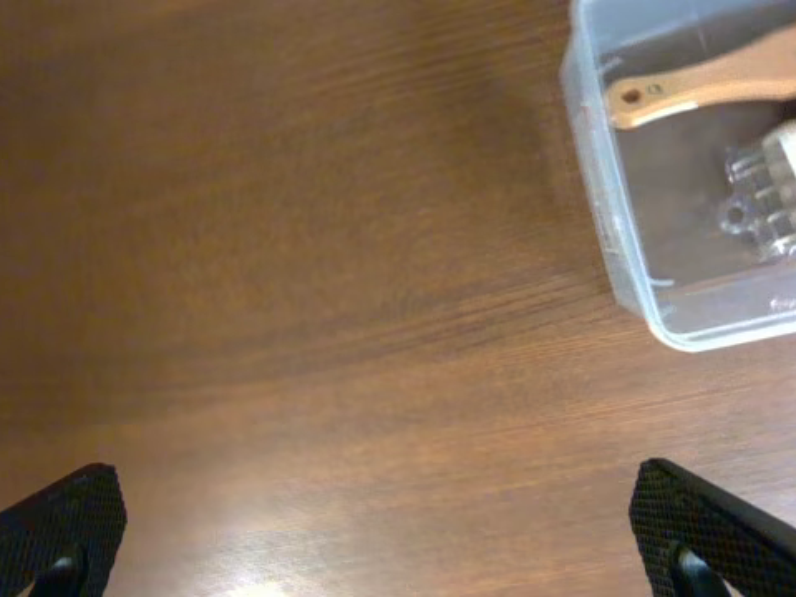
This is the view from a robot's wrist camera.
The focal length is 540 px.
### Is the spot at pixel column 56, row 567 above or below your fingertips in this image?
below

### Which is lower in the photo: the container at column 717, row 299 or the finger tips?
the finger tips

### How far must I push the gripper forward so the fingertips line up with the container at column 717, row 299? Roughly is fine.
approx. 24 centimeters

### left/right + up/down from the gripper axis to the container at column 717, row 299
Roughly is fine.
right 21 centimeters / down 8 centimeters

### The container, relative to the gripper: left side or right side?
right

